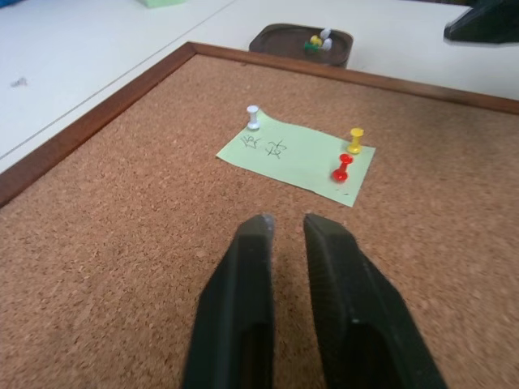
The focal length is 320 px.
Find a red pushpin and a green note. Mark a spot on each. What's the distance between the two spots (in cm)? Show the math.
Red pushpin: at (339, 174), depth ≈ 15.8 cm
Green note: at (298, 156), depth ≈ 17.3 cm
Difference in the image plane ≈ 2.2 cm
Depth difference = 17.3 - 15.8 = 1.5 cm
Straight-line distance = √(difference in the image plane² + depth difference²) = √(2.2² + 1.5²) = 2.7 cm
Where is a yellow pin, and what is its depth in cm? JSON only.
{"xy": [355, 139], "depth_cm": 16.9}
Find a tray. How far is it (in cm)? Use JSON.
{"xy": [278, 40], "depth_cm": 31.0}
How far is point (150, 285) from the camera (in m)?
0.118
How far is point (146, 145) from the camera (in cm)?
17.8
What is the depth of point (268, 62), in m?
0.253
